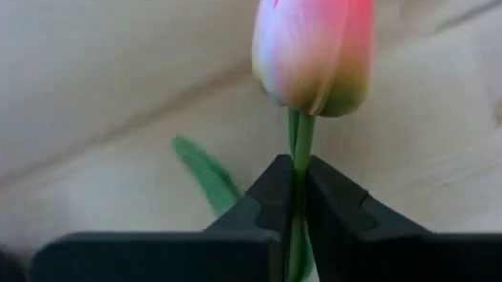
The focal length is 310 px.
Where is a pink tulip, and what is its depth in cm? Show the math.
Position in the image: (315, 38)
Endpoints: (255, 28), (373, 28)
Span in pixels = 373 - 255 = 118 px
True span ~ 3.1 cm
Depth = focal length * true span / span in pixels = 310 * 3.1 / 118 = 8.1 cm
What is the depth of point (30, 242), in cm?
12.1
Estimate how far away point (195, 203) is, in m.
0.12
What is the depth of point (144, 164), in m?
0.12
